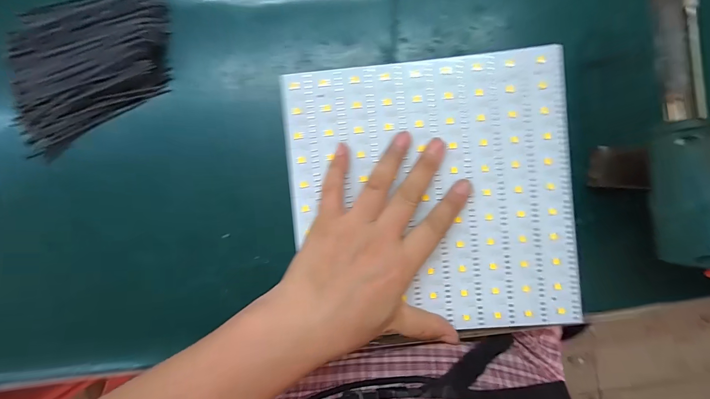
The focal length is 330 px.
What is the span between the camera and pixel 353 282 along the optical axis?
21.7 cm

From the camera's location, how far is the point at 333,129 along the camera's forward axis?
0.854 ft

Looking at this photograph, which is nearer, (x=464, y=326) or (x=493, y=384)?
(x=464, y=326)

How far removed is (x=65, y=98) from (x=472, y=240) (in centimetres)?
33.5

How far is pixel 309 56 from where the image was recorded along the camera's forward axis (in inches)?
10.16

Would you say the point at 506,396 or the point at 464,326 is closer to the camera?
the point at 464,326

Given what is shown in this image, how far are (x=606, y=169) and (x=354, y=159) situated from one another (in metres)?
0.183

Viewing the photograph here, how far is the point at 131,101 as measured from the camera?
26.2 centimetres

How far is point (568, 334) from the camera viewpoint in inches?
41.80

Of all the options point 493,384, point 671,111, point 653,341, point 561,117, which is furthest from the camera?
point 653,341

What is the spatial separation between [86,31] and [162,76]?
0.201 feet

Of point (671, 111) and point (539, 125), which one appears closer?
point (671, 111)

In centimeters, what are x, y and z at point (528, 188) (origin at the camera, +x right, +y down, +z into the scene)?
(13.4, -0.8, 25.4)

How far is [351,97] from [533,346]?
13.03 inches

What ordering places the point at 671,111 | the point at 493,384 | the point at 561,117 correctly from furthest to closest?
1. the point at 493,384
2. the point at 561,117
3. the point at 671,111

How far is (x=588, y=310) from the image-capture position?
1162 mm

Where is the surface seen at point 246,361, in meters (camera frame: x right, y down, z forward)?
(-0.068, 0.101, 0.204)

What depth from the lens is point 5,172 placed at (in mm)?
270

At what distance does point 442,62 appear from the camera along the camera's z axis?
0.255 m

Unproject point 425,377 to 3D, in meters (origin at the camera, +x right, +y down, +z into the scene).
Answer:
(0.066, 0.166, 0.304)

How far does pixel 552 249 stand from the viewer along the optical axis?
254mm

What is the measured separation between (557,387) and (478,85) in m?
0.310

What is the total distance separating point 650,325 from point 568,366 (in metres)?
0.286
